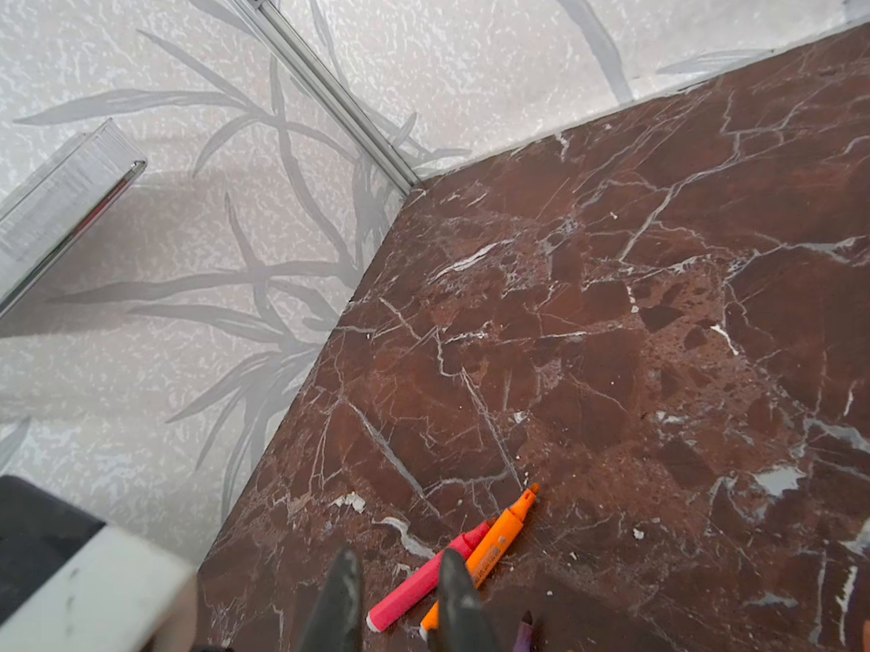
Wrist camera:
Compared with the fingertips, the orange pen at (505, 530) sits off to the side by eight centimetres right.
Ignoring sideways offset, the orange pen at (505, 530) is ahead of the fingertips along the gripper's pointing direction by seventeen centimetres.
